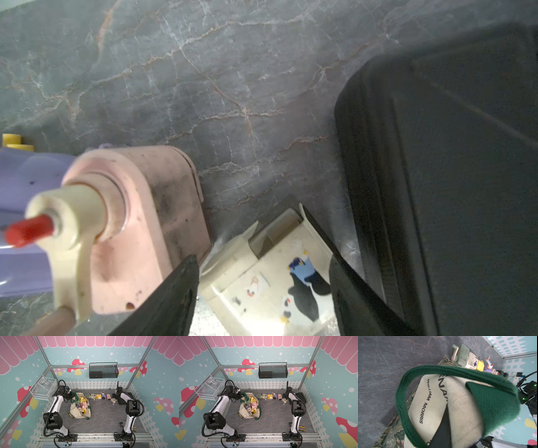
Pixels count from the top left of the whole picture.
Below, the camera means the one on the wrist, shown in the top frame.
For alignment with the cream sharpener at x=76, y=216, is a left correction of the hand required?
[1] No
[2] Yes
[2]

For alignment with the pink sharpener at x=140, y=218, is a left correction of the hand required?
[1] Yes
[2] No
[1]

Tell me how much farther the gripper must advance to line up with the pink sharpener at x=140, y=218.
13mm

